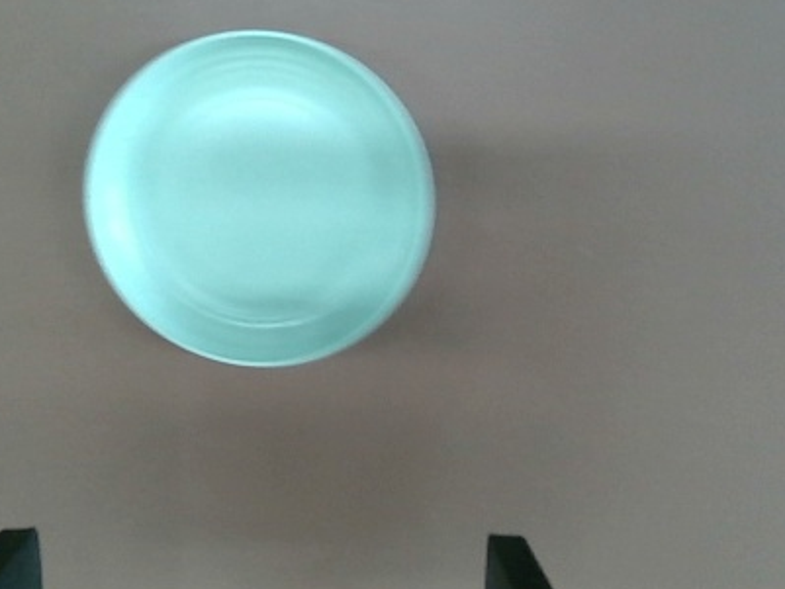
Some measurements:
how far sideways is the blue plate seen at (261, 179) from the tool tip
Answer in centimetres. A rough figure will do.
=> Left: 2 cm
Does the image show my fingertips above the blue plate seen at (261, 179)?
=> No
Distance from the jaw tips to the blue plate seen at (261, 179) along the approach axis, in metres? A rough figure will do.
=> 0.30 m
